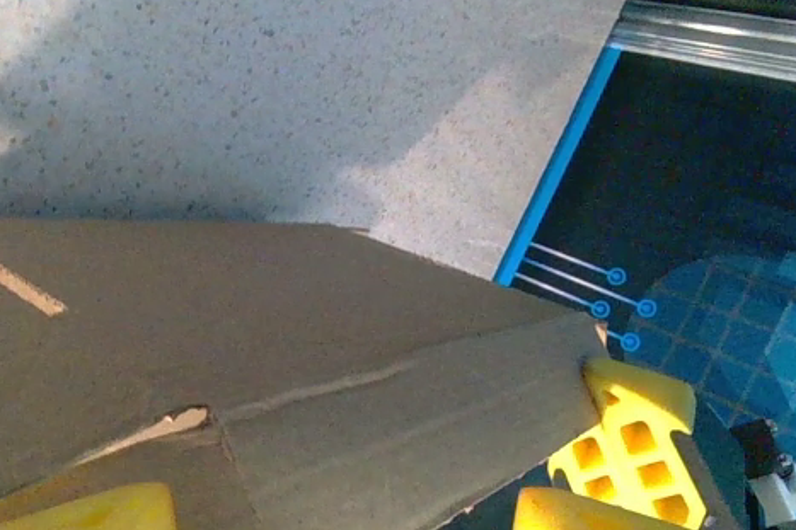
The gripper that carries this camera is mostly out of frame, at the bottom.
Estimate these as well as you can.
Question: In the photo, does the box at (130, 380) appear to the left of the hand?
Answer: yes

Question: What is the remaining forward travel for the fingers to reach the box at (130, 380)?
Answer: 3.7 centimeters

